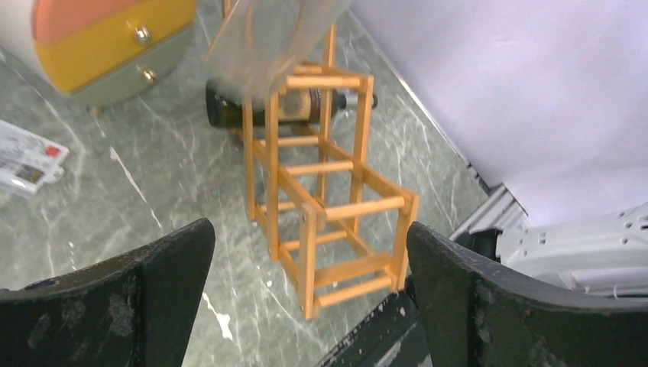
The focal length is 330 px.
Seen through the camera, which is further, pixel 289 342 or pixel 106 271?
pixel 289 342

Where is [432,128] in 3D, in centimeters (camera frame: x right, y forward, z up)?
(25.1, 75.4, 13.0)

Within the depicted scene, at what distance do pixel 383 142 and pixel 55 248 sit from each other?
561 mm

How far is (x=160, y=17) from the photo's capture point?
1.414 ft

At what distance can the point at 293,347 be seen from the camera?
1.548 ft

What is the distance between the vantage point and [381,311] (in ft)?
1.773

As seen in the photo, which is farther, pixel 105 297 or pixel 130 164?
pixel 130 164

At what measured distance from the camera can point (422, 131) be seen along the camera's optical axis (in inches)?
29.11

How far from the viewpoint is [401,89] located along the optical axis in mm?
765

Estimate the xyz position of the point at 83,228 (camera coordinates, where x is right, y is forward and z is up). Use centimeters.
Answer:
(-31.6, 43.0, -5.7)

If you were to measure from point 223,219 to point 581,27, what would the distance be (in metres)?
0.654

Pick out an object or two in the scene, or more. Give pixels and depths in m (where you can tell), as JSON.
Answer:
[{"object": "rack", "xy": [321, 206]}, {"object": "dark bottle", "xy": [229, 113], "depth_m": 0.469}]

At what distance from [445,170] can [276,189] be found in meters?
0.466

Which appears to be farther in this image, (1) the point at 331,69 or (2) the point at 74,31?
(1) the point at 331,69

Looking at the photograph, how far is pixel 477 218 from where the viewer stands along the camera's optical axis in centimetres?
69.9

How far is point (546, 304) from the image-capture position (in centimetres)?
5.8

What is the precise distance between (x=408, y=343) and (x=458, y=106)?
0.523 m

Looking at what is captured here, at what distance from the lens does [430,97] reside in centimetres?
80.3
